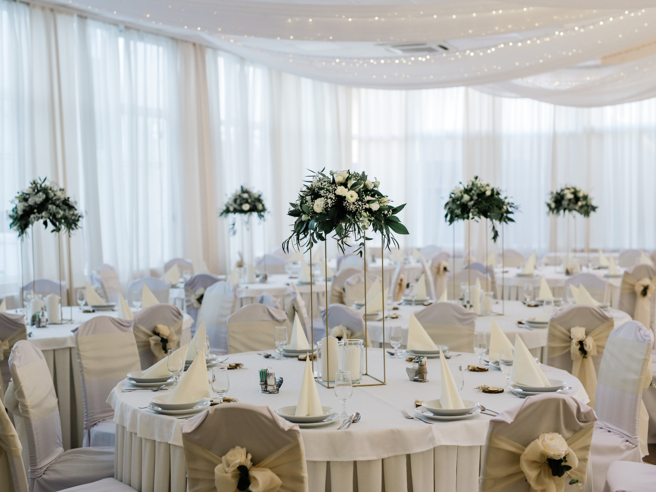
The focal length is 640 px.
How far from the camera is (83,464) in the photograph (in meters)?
3.03

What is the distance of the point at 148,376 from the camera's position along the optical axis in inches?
123

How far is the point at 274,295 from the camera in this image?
7206 millimetres

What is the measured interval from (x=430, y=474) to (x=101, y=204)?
731 centimetres

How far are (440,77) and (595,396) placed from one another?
293 cm

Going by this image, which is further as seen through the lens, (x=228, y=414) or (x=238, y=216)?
(x=238, y=216)

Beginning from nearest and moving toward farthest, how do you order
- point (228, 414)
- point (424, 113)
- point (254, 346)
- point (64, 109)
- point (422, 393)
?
point (228, 414)
point (422, 393)
point (254, 346)
point (64, 109)
point (424, 113)

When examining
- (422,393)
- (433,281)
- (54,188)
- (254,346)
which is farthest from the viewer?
(433,281)

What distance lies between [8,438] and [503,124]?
1165cm

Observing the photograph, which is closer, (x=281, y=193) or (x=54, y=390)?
(x=54, y=390)

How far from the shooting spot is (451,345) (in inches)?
168

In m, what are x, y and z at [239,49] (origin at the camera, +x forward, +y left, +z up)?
(5.73, 0.79, 1.75)

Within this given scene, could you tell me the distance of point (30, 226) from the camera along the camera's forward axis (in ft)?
22.4

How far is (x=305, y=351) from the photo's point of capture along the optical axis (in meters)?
3.86

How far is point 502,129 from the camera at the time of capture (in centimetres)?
1274

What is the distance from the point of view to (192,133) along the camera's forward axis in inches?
387

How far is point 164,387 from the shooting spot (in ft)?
10.0

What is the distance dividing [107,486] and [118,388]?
476mm

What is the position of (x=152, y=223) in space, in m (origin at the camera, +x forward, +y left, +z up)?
(9.49, 2.61, 0.34)

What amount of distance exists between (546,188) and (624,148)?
1567 millimetres

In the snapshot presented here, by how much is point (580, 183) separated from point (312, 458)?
11300 millimetres

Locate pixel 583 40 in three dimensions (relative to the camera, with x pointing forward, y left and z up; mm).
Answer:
(4817, -1914, 1540)

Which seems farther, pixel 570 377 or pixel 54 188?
pixel 54 188
